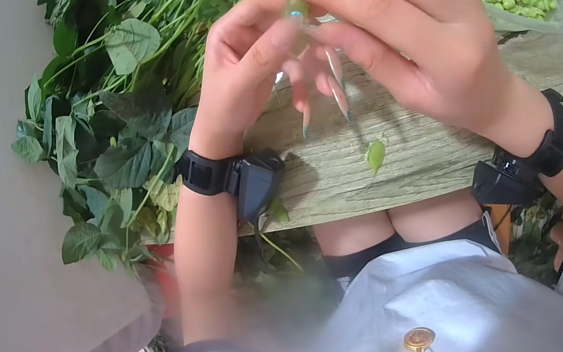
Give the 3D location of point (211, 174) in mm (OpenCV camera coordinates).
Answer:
(-61, -1, 228)

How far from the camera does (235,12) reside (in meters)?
0.15

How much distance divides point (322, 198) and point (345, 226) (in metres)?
0.18

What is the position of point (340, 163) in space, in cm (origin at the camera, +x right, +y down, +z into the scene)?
(5.5, -1.1, 24.9)

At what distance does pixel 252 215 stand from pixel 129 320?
1.599 feet

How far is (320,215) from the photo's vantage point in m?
0.27

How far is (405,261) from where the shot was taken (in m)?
0.37

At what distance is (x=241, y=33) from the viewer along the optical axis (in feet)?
0.52

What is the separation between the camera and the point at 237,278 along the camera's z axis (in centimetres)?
100.0

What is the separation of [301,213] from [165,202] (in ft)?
0.57

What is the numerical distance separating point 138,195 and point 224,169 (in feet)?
0.59

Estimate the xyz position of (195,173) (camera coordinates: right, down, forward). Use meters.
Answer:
(-0.076, -0.001, 0.228)

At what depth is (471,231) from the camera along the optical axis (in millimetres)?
359

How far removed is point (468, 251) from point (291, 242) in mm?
693

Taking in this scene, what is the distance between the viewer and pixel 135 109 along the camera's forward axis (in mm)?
264

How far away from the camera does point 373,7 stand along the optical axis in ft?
0.27

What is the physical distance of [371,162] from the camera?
0.23 meters
